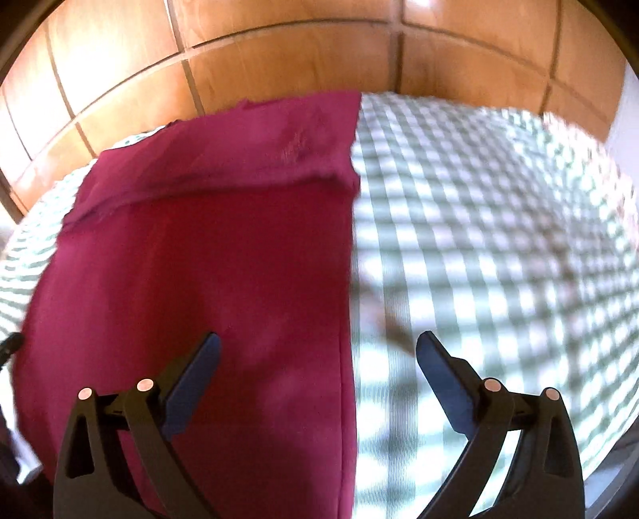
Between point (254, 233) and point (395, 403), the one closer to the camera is point (395, 403).
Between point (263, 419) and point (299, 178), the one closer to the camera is point (263, 419).
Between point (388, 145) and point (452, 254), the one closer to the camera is point (452, 254).
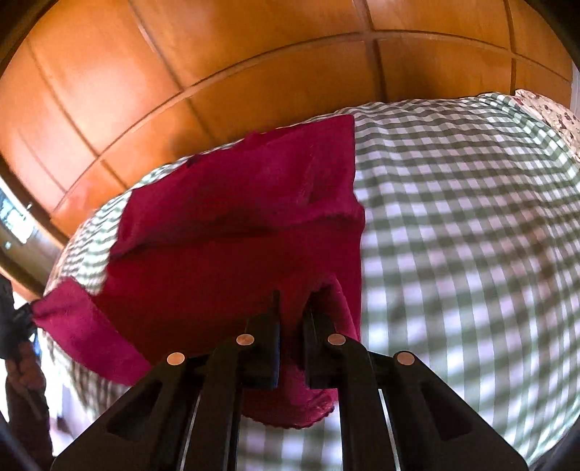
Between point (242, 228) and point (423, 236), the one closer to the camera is point (423, 236).
